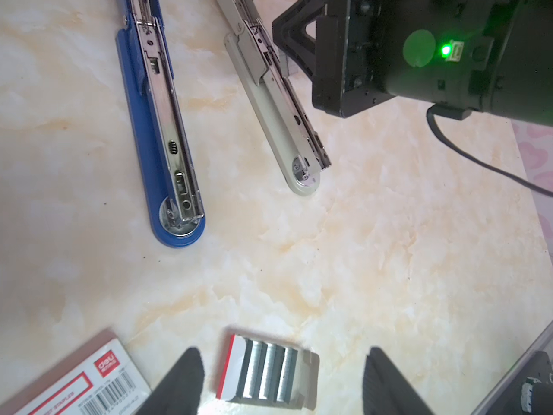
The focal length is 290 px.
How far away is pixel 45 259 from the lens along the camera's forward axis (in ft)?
0.565

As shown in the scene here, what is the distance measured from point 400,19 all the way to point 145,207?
7.36 inches

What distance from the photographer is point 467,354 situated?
0.367 m

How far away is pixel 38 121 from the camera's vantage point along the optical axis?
18.1 cm

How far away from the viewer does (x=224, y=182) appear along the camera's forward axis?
0.238 metres

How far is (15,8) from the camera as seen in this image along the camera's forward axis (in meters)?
0.184

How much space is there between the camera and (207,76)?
246 millimetres

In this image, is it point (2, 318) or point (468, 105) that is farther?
point (2, 318)

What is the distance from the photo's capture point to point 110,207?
0.638ft

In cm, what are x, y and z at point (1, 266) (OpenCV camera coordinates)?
(-15.0, 3.0, 16.2)

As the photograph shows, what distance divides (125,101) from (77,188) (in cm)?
6.7

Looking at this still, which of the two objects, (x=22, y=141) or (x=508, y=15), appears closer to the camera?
(x=508, y=15)

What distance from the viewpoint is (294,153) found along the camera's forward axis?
274mm

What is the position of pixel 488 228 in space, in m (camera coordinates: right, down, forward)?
(0.337, 0.031, 0.455)

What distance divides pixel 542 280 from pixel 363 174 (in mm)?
467

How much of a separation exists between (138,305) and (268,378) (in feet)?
0.355
